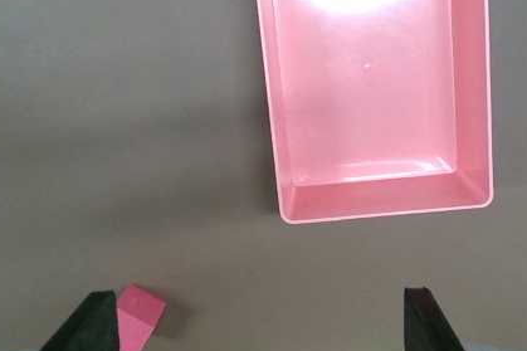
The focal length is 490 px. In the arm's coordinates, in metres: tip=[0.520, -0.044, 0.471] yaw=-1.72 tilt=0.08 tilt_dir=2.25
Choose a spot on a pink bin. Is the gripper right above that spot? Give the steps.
Pink bin: pixel (377, 205)
Going straight down, the gripper lands at: (302, 100)
Gap right in the image ≈ 0.090 m
Gap up in the image ≈ -0.117 m
Image right, in the arm's axes = (cos(yaw), sin(yaw)) = (cos(-1.72), sin(-1.72)) = (-0.149, -0.989)
Image up, in the arm's axes = (-sin(yaw), cos(yaw)) = (0.989, -0.149)
Move = gap right × image right + gap up × image up = 0.090 × (-0.149, -0.989) + (-0.117) × (0.989, -0.149) = (-0.129, -0.072) m
Goal = tip + move = (0.520, -0.044) + (-0.129, -0.072) = (0.391, -0.116) m
Distance to move = √((-0.129)² + (-0.072)²) = 0.148 m
Lined up (within 0.02 m)? 0.148 ≥ 0.02, so no
